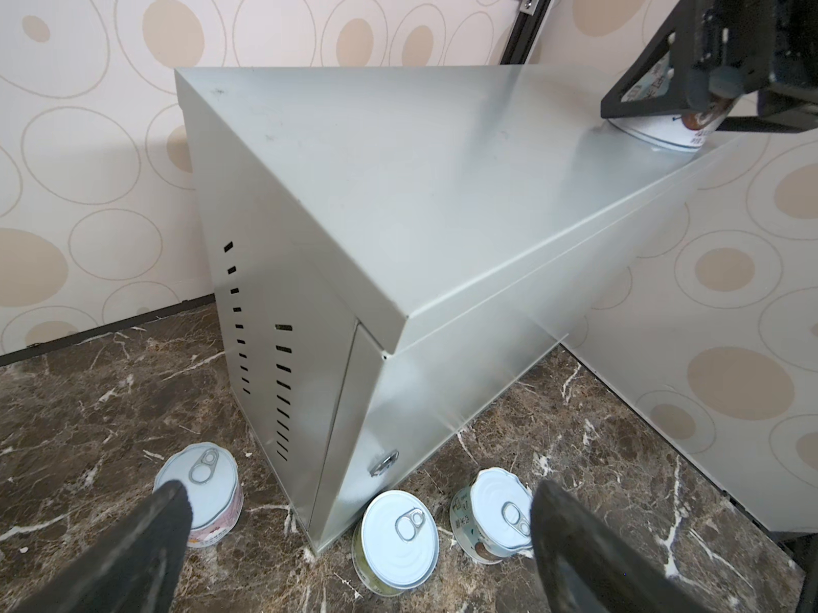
Is the can lid at (x=399, y=533) to the gripper's left or to its right?
Right, I think.
My hand camera: how far up or down to the can lid at (x=399, y=533) from my aim?
239 mm down.
distance camera the can lid at (x=399, y=533)
Approximately 326 mm.
